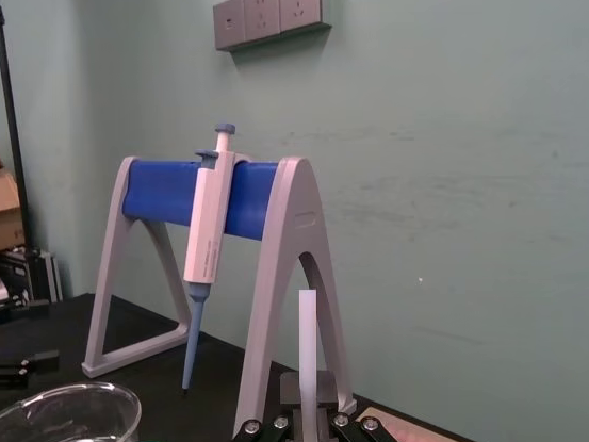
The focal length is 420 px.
Estimate depth: point (422, 194). (Unit: centimetres) A rough figure will do. Number only.
68
Roughly how far is point (177, 252) from point (350, 146) in the actual scene? (Unit: centimetres) A rough figure will do. Number only.
57
how far past point (168, 271) is point (416, 342), depth-wise
(Unit: centimetres) A rough figure will do. Number only.
13
Can you measure point (419, 41) to point (416, 342)? (Unit: centimetres) A rough figure will do. Number only.
49
